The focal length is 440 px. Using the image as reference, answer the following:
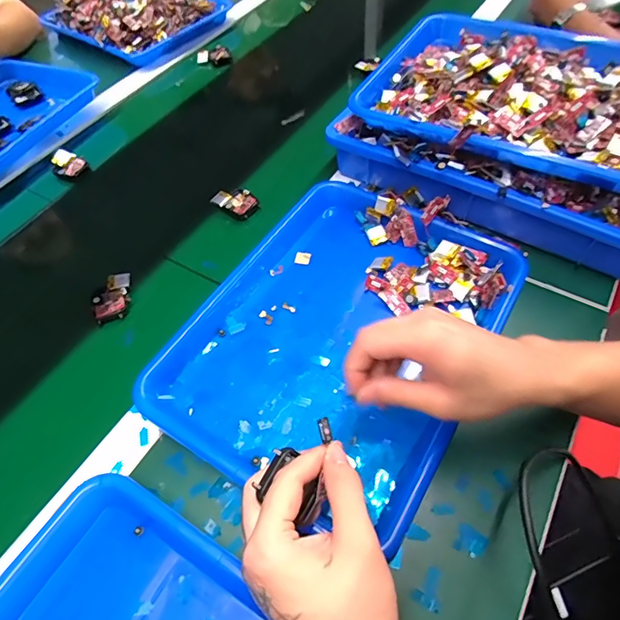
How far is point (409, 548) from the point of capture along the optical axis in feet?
1.063

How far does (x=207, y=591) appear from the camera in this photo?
31.1 cm

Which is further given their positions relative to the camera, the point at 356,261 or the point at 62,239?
the point at 62,239

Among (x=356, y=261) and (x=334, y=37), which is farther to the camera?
(x=334, y=37)

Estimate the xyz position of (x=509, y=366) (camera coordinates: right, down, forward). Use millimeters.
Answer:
(128, 36, 282)

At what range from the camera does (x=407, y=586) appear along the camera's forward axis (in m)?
0.312

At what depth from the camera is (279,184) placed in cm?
164.3

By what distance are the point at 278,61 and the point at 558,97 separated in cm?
110.3

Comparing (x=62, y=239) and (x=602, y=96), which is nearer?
(x=602, y=96)

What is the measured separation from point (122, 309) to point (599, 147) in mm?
493

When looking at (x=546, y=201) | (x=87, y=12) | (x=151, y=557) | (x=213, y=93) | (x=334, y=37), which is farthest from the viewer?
(x=213, y=93)

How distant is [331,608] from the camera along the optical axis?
0.690 ft

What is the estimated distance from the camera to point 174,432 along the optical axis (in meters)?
0.354

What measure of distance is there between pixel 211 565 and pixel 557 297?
1.310 feet

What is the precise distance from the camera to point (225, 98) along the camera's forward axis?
1441 millimetres

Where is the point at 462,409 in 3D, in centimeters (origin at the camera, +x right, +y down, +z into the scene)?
(9.9, 6.5, 28.4)

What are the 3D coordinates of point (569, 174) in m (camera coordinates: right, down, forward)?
(0.238, -0.124, 0.400)

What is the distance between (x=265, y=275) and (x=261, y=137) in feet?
4.005

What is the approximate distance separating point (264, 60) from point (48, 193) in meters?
0.964

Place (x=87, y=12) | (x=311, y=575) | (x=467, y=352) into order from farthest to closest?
(x=87, y=12) > (x=467, y=352) > (x=311, y=575)

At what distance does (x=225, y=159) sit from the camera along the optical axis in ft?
5.102

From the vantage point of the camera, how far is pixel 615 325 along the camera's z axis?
3.885ft

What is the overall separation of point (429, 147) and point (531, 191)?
0.112m
